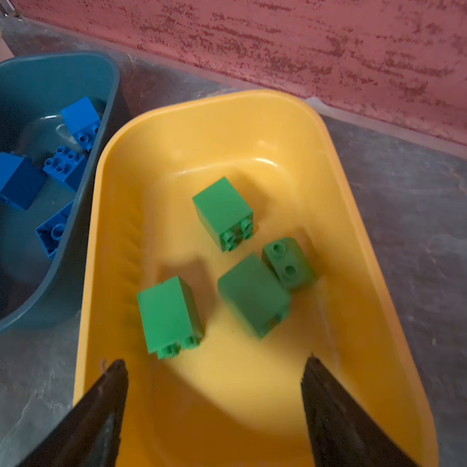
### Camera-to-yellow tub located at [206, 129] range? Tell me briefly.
Depth: 22.0 centimetres.

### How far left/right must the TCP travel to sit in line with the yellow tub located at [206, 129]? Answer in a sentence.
It comes to 0.1 centimetres to the left.

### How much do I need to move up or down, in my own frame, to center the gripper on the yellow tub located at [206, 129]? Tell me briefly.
Approximately 5.6 centimetres up.

